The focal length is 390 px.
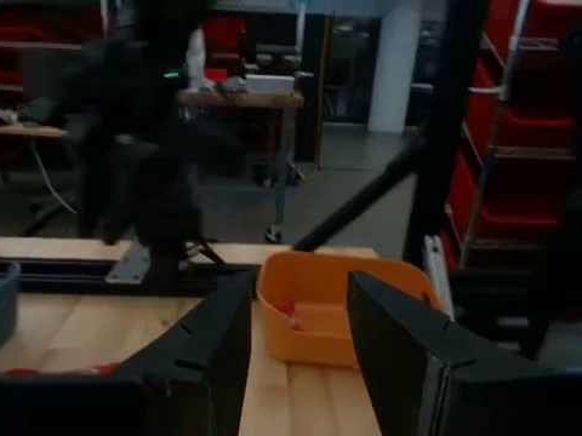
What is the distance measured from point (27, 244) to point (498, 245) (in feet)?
4.746

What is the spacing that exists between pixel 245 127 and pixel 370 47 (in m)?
2.378

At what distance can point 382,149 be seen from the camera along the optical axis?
534.5cm

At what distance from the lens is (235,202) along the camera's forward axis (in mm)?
3360

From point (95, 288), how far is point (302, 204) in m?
2.946

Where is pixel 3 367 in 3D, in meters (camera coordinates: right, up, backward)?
(-0.312, -0.162, -0.395)

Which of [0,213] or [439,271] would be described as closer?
[439,271]

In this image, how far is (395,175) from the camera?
0.534 meters

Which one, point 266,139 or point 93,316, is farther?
point 266,139

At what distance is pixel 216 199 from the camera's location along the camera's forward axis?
3398 mm

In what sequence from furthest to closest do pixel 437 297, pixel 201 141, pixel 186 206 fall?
pixel 186 206
pixel 437 297
pixel 201 141

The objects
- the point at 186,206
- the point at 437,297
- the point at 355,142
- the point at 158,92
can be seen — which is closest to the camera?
the point at 158,92

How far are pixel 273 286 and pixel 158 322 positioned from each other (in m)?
0.157

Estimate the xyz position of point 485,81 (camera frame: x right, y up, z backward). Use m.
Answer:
(0.654, 0.461, -1.378)

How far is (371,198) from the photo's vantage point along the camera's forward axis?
0.542 metres

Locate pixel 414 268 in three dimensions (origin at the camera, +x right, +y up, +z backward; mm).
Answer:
(156, -64, -516)

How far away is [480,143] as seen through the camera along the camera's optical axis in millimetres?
1427

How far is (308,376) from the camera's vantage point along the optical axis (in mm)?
432

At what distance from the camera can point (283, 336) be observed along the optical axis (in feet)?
1.408

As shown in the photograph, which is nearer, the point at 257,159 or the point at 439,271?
the point at 439,271

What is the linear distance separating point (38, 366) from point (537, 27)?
1477 millimetres

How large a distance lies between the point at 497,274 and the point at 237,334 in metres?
0.669

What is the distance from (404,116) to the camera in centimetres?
522.7
